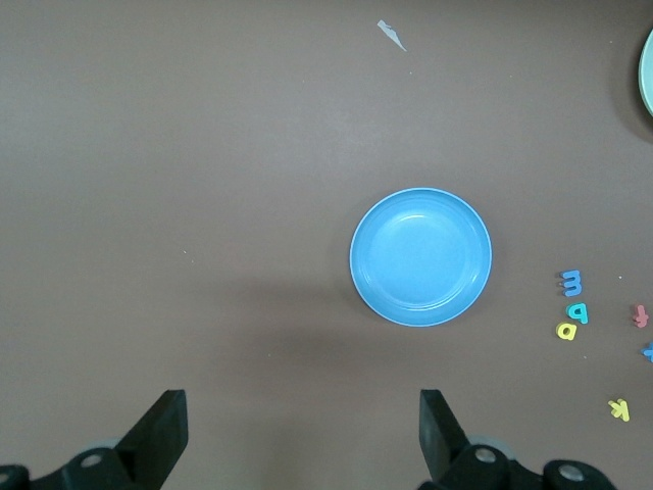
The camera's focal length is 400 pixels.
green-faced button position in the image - Not visible.
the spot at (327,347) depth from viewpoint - 597 mm.
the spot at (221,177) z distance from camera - 573 mm.
